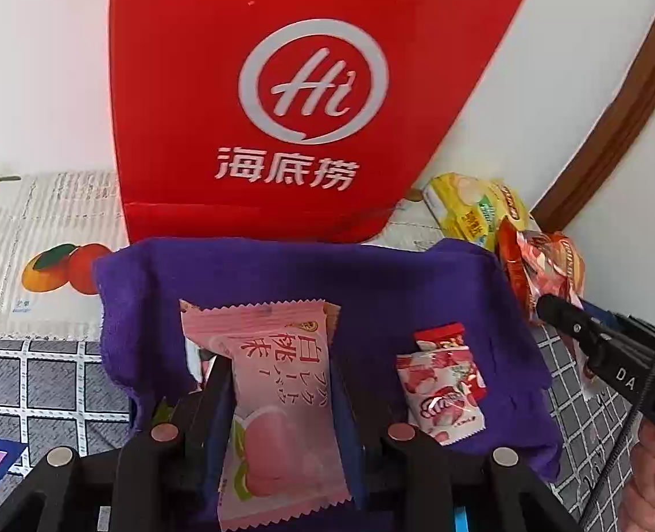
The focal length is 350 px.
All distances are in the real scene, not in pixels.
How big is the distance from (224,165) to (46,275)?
16.5 cm

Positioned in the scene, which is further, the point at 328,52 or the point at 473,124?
the point at 473,124

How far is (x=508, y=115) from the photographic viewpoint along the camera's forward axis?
0.402m

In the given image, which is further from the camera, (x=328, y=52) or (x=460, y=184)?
(x=460, y=184)

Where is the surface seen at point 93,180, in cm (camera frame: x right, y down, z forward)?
(-22.1, -8.5, 27.7)

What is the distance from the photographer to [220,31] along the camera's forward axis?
5.44 inches

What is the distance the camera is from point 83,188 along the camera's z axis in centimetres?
26.8

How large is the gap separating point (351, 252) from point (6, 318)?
0.275 m

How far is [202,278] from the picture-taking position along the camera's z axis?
9.20 inches

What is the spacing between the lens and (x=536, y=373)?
27.6cm

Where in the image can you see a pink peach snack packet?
[276, 406]

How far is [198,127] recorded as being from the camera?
18.4cm

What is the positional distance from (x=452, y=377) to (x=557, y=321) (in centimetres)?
9.2

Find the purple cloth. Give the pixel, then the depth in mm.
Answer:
(402, 285), 305 mm

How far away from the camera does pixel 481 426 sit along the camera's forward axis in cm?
24.3

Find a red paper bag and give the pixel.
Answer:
(287, 78)

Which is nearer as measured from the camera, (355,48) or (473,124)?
(355,48)

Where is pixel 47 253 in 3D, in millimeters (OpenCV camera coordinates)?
(-223, -12, 219)

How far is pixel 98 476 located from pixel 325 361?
0.077 meters

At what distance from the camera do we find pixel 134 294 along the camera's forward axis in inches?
7.67
